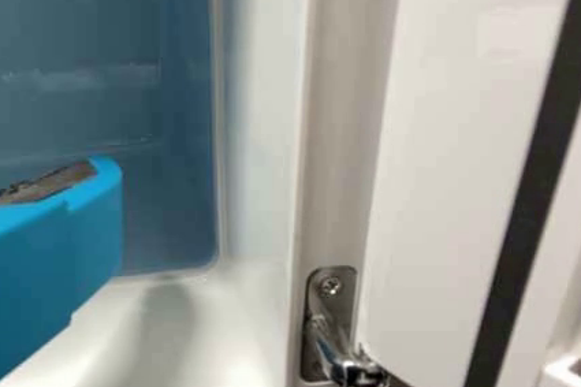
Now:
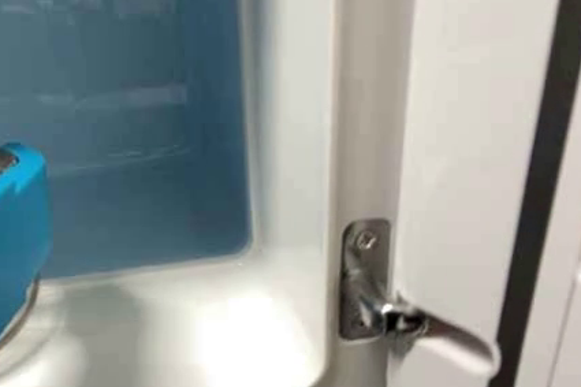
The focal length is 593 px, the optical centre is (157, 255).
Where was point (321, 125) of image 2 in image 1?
[289, 165]
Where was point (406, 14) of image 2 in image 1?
[382, 61]
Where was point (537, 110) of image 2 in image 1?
[515, 189]
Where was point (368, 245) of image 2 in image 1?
[332, 291]
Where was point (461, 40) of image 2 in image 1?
[438, 101]
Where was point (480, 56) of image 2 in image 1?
[457, 122]
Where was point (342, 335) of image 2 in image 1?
[303, 376]
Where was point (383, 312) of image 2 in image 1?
[344, 367]
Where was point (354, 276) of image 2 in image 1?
[317, 322]
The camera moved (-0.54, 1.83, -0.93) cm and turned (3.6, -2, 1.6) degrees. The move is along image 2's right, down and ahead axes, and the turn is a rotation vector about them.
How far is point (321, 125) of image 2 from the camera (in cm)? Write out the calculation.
Same point in image 1: (289, 165)
Lens distortion: small
Corrected for the turn = (289, 165) rotated by (-3.6, 2, -1.6) degrees = (308, 198)
Shift in y = 198 - 125 = 73 px
Pixels from centre = 198 - 255 = -57 px
Depth = (focal length · move down - pixels from centre · move ahead) / shift = (593 · 1.83 - (-57) · (-0.93)) / 73 = (1085.19 - 53.01) / 73 = 1032.18 / 73 = 14.1 cm
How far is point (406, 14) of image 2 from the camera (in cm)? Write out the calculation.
Same point in image 1: (382, 61)
Lens distortion: small
Corrected for the turn = (382, 61) rotated by (-3.6, 2, -1.6) degrees = (397, 93)
Shift in y = 93 - 14 = 79 px
Pixels from centre = 93 - 255 = -162 px
Depth = (focal length · move down - pixels from centre · move ahead) / shift = (593 · 1.83 - (-162) · (-0.93)) / 79 = (1085.19 - 150.66) / 79 = 934.53 / 79 = 11.8 cm
